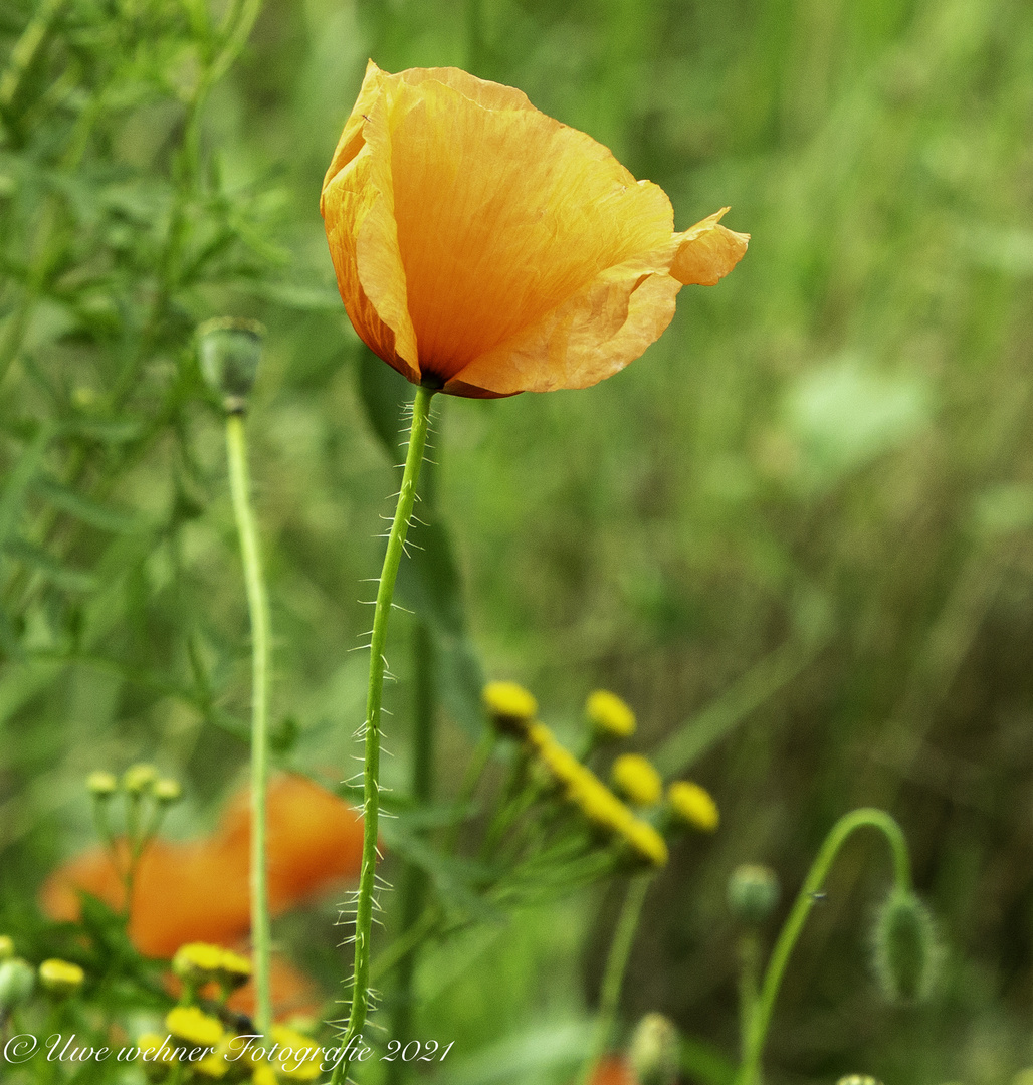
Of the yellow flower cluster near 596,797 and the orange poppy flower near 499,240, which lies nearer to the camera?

The orange poppy flower

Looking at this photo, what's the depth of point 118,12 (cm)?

Roughly 33.1 centimeters

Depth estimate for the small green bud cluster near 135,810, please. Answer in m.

Roughly 0.318 meters

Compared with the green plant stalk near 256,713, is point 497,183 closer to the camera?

Yes

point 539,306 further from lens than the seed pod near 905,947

No

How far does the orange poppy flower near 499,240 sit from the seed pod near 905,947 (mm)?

Roughly 144 millimeters

